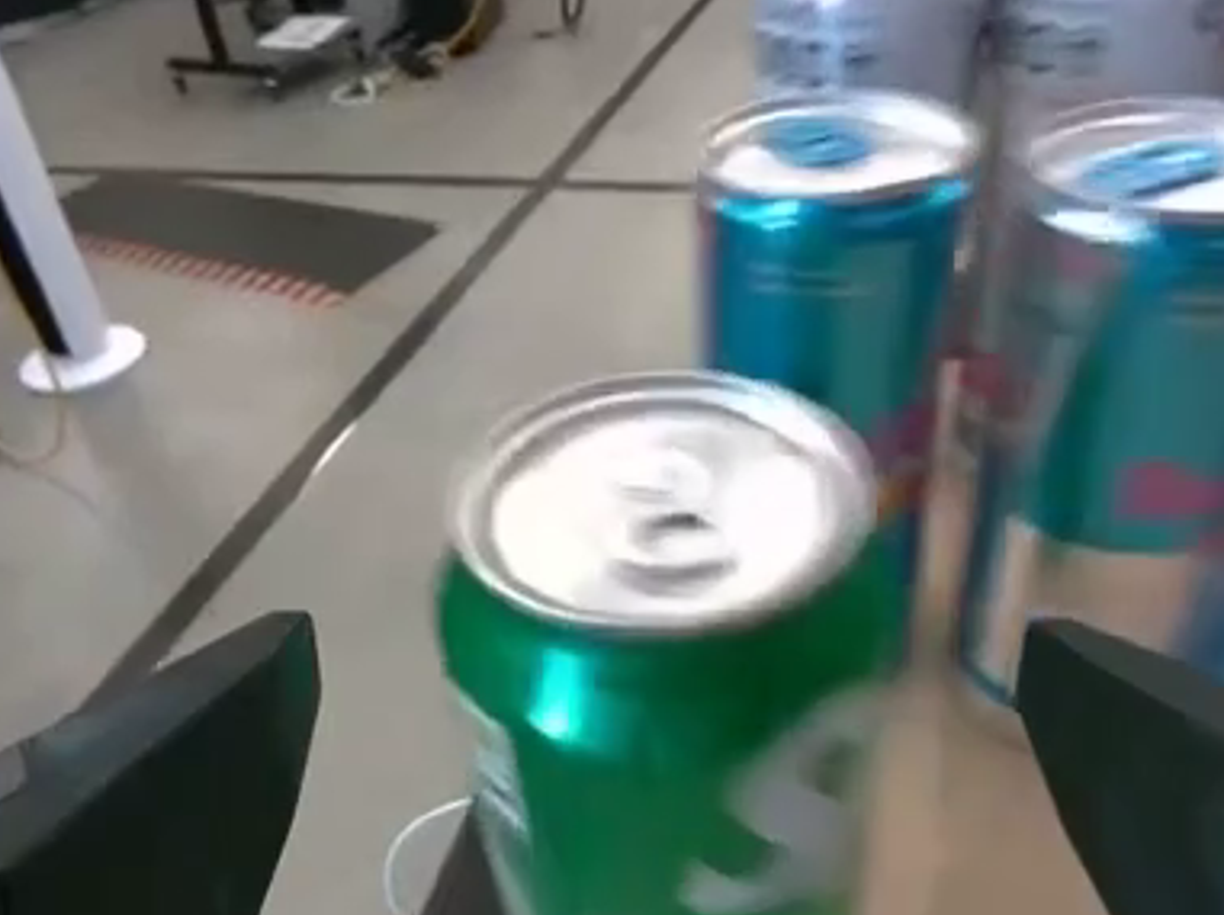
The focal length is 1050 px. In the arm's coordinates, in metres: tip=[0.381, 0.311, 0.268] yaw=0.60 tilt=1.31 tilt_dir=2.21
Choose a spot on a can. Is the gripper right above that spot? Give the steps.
Can: at (673, 691)
Where the gripper would land: (695, 815)
Error right in the picture ~ -0.001 m
Error up in the picture ~ 0.008 m
Picture right, in the arm's axes = (cos(yaw), sin(yaw)) = (cos(0.60), sin(0.60)) = (0.825, 0.565)
Picture up, in the arm's axes = (-sin(yaw), cos(yaw)) = (-0.565, 0.825)
Move = error right * picture right + error up * picture up = -0.001 * (0.825, 0.565) + 0.008 * (-0.565, 0.825) = (-0.005, 0.006) m
New position = tip + move = (0.381, 0.311) + (-0.005, 0.006) = (0.376, 0.317) m
Length of the move = sqrt((-0.005)**2 + 0.006**2) = 0.008 m
Lined up (within 0.02 m)? 0.008 < 0.02, so yes
